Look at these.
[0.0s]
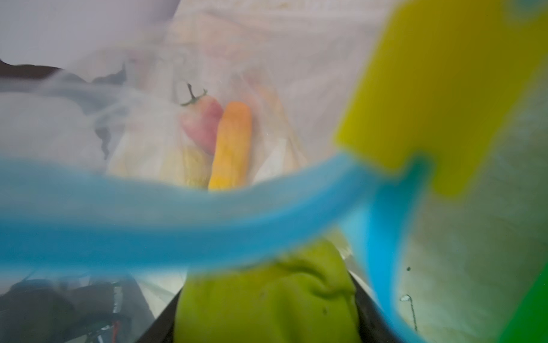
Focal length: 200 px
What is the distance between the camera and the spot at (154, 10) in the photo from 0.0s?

47.0 centimetres

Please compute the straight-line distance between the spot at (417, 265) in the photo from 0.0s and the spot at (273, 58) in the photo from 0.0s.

26.7 centimetres

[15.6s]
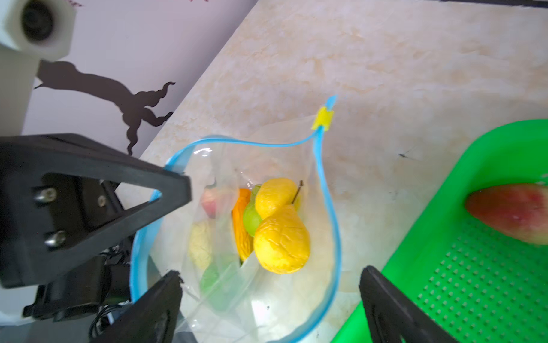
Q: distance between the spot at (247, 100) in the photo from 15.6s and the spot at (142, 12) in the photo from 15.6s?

32.4 centimetres

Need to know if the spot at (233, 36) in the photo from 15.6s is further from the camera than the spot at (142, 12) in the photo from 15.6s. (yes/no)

yes

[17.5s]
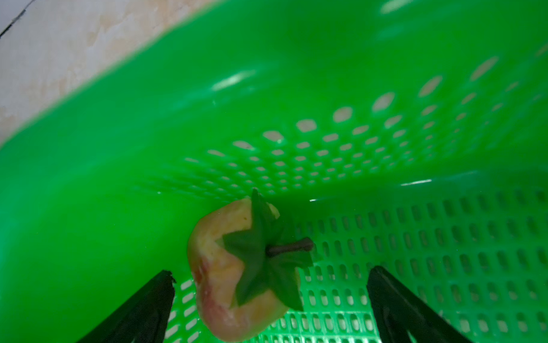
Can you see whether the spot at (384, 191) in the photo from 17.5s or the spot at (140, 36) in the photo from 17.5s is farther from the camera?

the spot at (140, 36) in the photo from 17.5s

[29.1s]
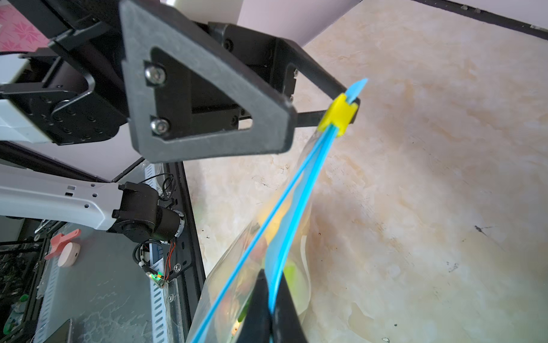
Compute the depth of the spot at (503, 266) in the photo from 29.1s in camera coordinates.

25.0 centimetres

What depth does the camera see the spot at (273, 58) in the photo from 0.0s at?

27.4 centimetres

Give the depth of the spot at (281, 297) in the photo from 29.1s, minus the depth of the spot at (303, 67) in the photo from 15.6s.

-36.2 centimetres

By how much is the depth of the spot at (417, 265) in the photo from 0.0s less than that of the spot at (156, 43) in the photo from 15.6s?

34.9 centimetres

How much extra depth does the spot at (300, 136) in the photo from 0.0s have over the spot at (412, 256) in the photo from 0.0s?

6.8 centimetres

